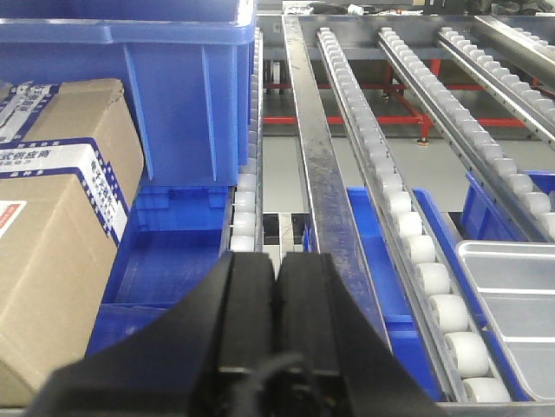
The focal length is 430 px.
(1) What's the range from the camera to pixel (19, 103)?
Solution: 0.355 m
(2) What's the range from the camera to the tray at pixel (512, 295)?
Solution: 0.341 m
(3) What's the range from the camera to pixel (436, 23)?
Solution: 1.049 m
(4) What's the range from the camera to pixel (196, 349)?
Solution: 0.072 m
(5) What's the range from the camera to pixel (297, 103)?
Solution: 0.640 m
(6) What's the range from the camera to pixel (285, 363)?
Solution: 0.077 m
